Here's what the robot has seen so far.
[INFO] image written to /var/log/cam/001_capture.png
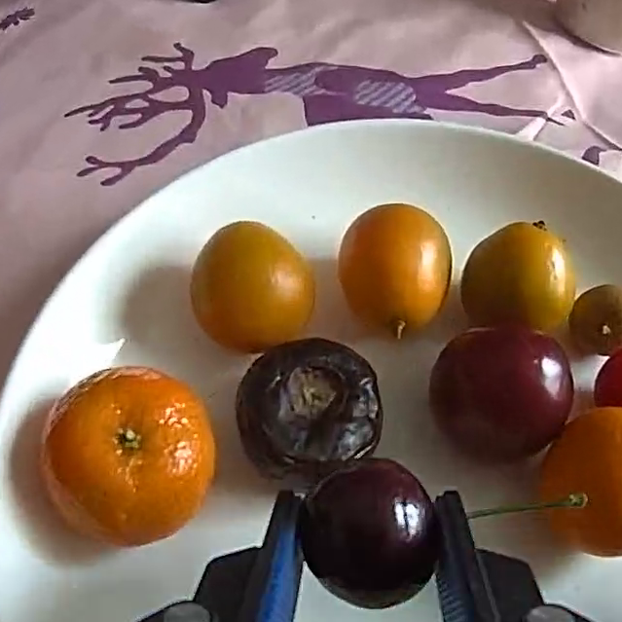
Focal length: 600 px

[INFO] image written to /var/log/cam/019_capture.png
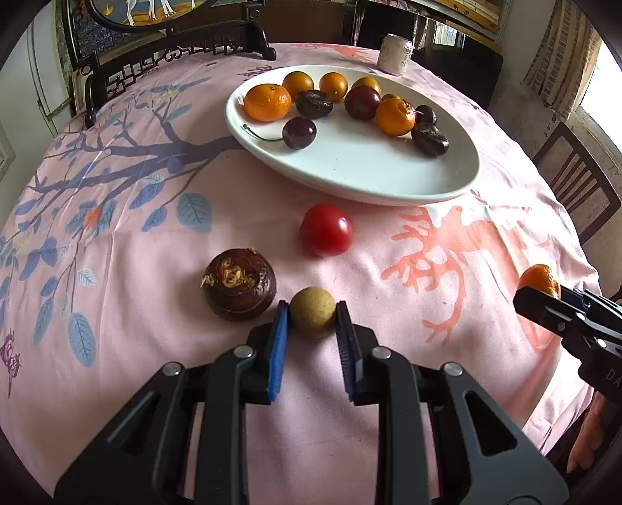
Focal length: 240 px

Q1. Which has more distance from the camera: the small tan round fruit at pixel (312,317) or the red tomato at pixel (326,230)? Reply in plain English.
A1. The red tomato is the farther one.

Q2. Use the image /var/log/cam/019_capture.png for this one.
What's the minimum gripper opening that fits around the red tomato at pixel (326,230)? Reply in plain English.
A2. About 3.1 cm, judging by the image.

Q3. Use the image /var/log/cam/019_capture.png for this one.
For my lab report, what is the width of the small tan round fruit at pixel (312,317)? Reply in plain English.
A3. I'd estimate 2.2 cm.

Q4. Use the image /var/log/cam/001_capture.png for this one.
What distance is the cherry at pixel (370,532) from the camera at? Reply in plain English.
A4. It's roughly 10.7 cm from the lens.

